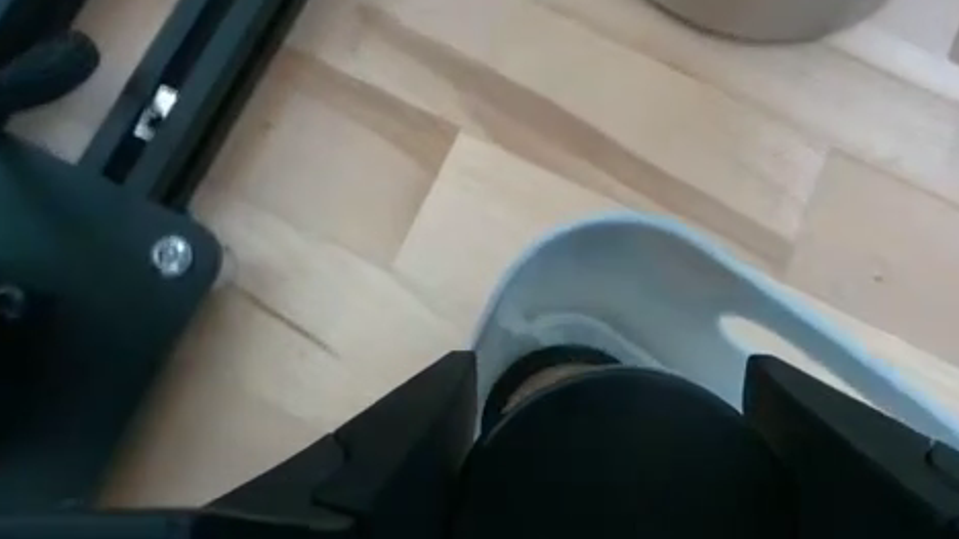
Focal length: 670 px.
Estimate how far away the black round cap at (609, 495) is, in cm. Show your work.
Actual size ~ 4.4 cm
Opposite edges: (457, 495), (787, 495)
Size in pixels = 787 - 457 = 330 px
Distance from the camera = focal length * actual size / size in pixels = 670 * 4.4 / 330 = 8.9 cm
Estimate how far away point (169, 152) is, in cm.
17.2
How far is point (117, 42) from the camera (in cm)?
19.3
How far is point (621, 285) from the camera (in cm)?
18.5
